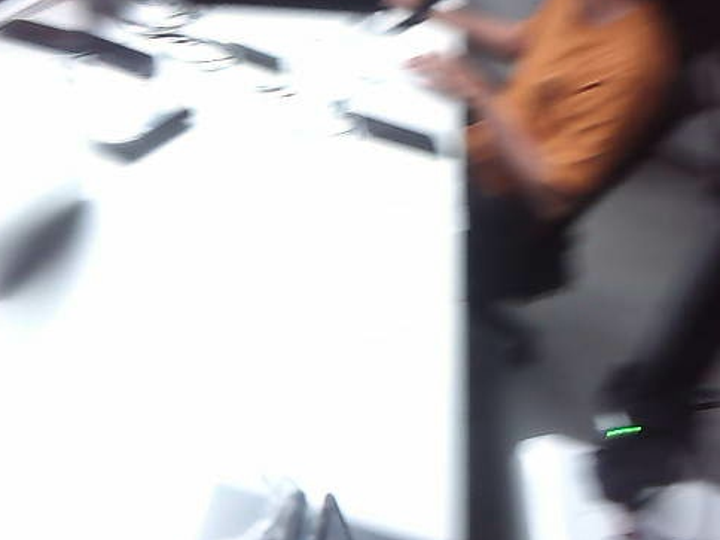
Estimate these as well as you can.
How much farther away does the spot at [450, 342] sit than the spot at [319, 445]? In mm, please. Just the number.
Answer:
169
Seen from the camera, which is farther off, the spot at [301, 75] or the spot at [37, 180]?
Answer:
spot at [301, 75]
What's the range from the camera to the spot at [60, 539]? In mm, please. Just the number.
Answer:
474
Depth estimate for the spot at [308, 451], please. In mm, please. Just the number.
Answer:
597
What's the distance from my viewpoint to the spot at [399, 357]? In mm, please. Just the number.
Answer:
725
